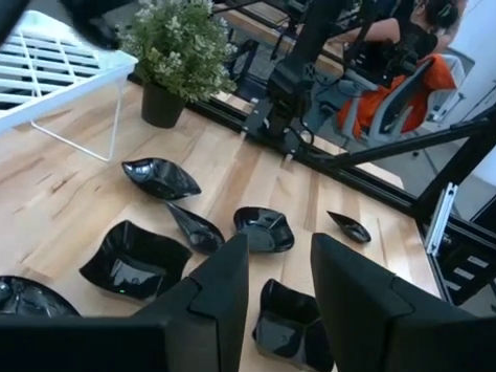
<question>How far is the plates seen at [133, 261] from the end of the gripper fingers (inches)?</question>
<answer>Close to 11.6in.</answer>
